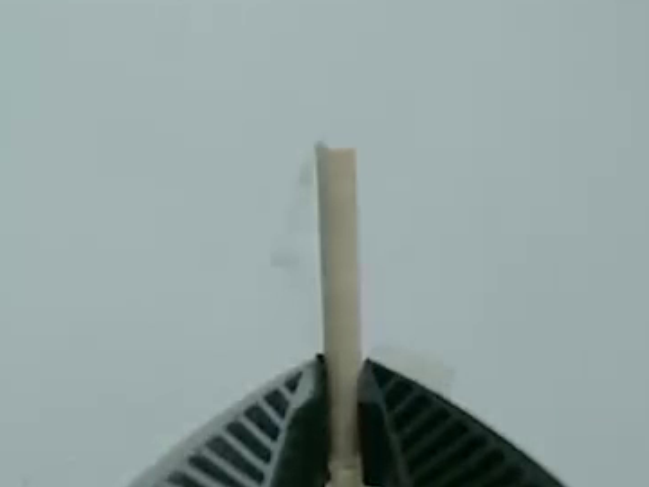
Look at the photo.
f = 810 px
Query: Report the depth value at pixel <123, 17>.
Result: Estimated at 17.9 in.
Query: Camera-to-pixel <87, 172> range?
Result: Close to 17.4 in.
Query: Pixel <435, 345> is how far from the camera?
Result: About 18.5 in.
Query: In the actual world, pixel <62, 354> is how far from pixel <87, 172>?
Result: That's roughly 3.7 in.
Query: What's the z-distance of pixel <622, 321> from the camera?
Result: Looks like 19.1 in.
